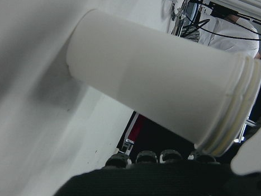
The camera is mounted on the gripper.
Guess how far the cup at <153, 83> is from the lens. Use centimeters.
15.7 centimeters.

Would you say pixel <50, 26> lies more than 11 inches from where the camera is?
No.

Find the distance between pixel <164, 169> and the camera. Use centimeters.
9.9 centimeters.

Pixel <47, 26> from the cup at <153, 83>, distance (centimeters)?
6.9 centimeters.

